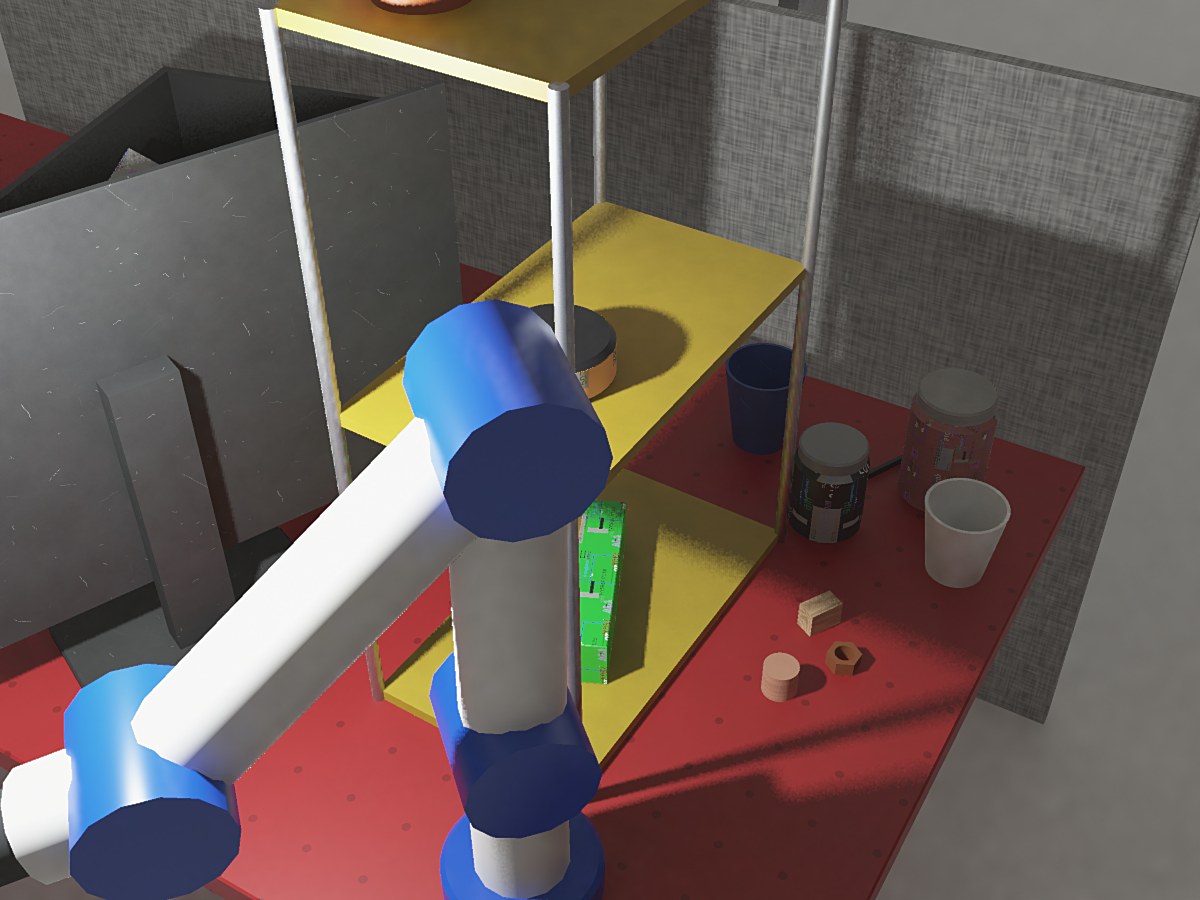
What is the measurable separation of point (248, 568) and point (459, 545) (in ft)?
1.891

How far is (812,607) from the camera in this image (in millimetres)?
1205

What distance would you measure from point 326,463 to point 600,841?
0.413 m

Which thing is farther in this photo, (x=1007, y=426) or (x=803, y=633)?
(x=1007, y=426)

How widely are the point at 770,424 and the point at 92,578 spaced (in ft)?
2.089

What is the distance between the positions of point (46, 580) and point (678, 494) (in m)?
0.566

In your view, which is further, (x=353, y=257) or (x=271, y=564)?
(x=271, y=564)

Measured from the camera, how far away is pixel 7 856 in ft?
2.533

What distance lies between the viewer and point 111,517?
1108 millimetres

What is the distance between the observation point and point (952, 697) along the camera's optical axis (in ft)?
3.799

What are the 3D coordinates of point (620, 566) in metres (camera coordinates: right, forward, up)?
(0.018, 1.238, -0.103)

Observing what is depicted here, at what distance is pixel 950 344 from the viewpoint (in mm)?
1713

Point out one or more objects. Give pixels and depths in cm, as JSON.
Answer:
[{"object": "cup", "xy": [966, 512], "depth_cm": 126.9}, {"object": "nut", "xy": [843, 652], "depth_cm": 119.0}]

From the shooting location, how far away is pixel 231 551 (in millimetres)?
1283

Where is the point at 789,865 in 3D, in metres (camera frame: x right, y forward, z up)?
(0.140, 1.035, -0.307)

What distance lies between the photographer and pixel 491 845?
94.4 centimetres

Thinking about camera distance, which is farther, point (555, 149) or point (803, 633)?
point (803, 633)

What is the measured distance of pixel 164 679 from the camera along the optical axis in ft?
2.556
